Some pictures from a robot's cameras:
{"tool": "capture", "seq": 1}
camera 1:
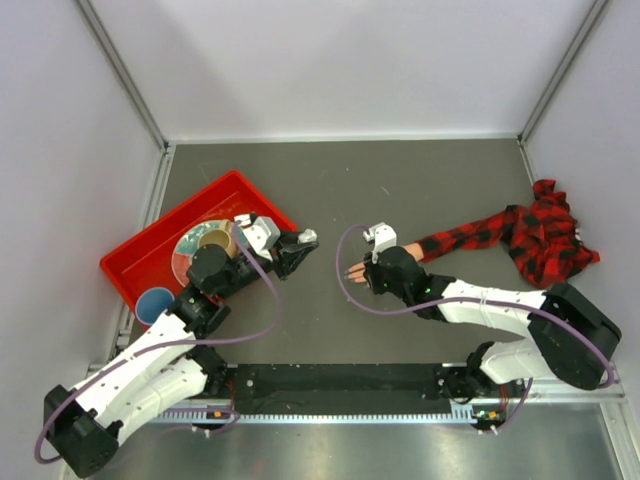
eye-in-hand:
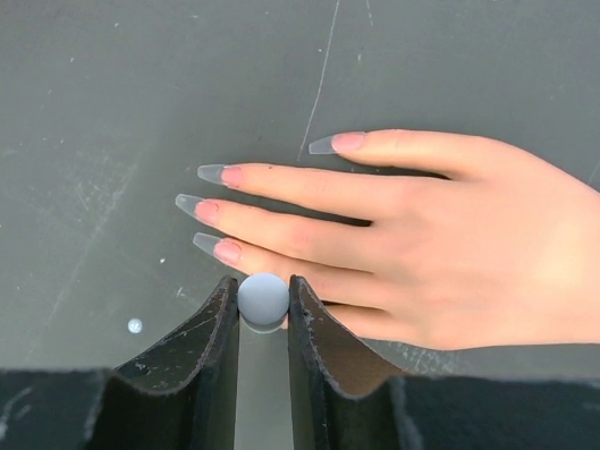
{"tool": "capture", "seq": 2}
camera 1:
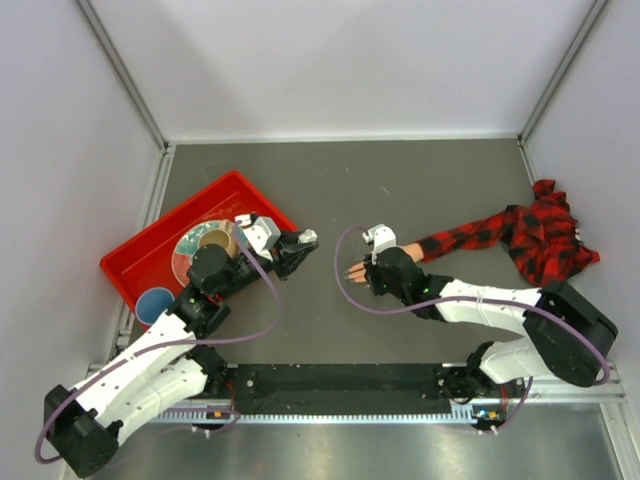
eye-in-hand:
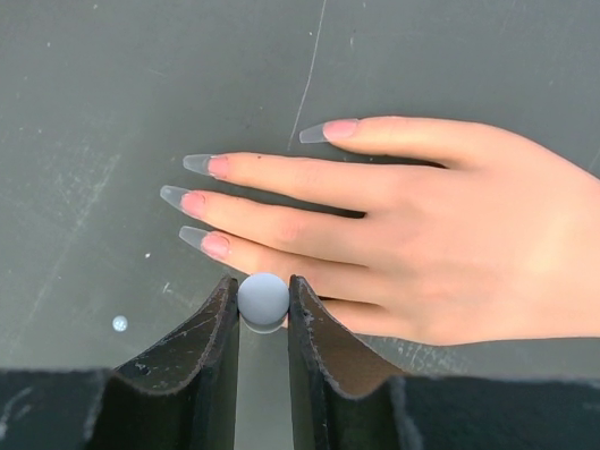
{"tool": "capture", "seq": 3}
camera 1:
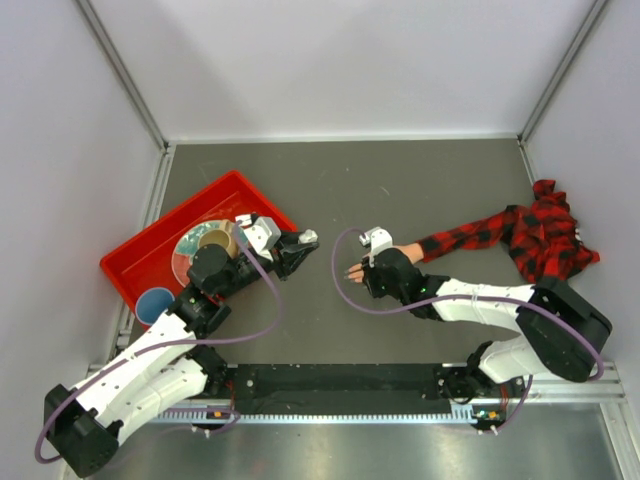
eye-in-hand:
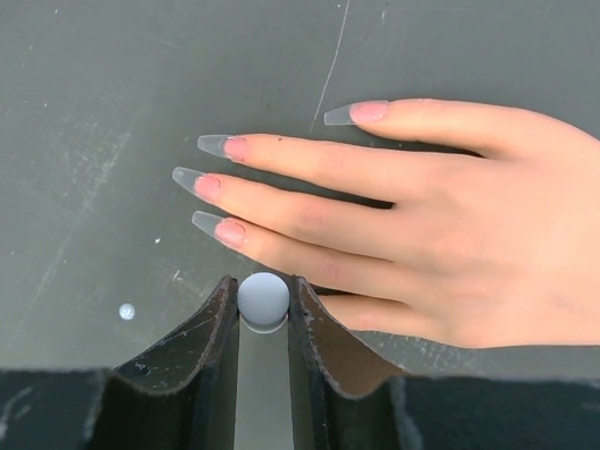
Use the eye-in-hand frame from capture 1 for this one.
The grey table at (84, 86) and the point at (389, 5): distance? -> Somewhere around 6.0 in.
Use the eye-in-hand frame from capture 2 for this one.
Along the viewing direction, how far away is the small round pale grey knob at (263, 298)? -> Roughly 5.0 in from the viewpoint.
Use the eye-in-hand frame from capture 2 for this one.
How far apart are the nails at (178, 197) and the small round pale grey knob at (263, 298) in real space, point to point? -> Looks like 3.4 in.
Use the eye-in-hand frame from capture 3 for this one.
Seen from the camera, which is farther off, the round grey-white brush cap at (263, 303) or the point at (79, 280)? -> The point at (79, 280) is the more distant one.
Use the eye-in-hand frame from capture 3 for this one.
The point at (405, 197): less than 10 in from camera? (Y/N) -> Y
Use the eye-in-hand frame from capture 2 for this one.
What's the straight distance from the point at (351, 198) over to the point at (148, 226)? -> 3.6 in
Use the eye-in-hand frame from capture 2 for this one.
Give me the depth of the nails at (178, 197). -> I'd say 7.6 in.
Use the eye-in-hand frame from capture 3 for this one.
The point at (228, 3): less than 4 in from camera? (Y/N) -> N
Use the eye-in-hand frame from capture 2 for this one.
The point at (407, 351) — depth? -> Depth: 7.5 in.
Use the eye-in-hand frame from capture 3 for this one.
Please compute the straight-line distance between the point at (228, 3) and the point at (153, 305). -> Best guess: 5.1 in.
